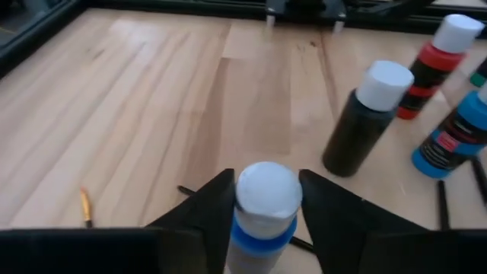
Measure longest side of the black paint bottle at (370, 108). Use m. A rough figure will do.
Approximately 0.10 m.
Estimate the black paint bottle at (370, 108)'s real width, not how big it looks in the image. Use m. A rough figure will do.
roughly 0.03 m
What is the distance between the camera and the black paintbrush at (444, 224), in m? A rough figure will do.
0.19 m.
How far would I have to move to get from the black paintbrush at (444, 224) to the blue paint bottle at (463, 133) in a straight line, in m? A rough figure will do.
Best guess: 0.07 m.
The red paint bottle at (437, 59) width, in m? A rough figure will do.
About 0.03 m, judging by the image.
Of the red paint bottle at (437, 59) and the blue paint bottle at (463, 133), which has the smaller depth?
The blue paint bottle is closer.
